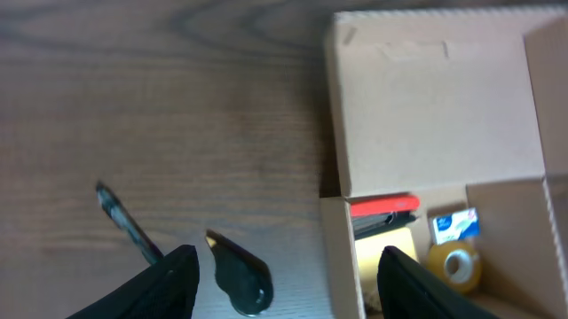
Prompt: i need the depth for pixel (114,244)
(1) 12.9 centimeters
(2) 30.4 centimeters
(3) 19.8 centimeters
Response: 2

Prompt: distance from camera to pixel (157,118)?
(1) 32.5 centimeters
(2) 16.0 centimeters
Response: 1

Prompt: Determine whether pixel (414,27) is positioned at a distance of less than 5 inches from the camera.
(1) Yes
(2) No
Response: 2

